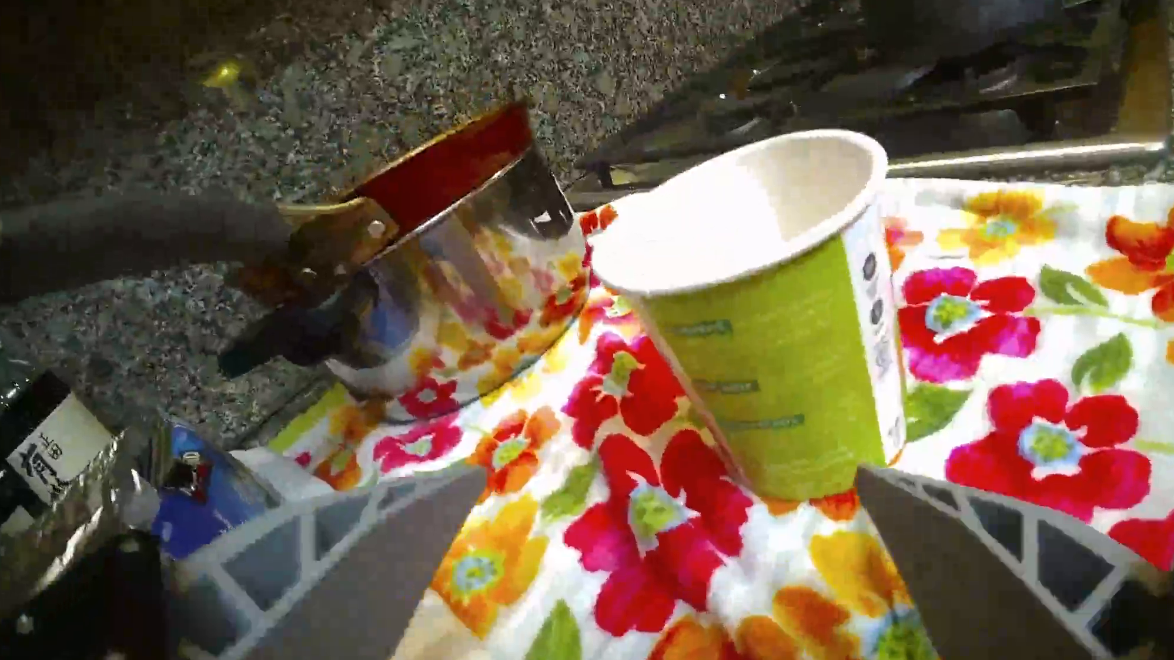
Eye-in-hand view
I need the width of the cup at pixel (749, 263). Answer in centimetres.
6.6
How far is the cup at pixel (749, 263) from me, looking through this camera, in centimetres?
12.7
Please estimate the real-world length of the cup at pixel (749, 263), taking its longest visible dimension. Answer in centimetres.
11.6
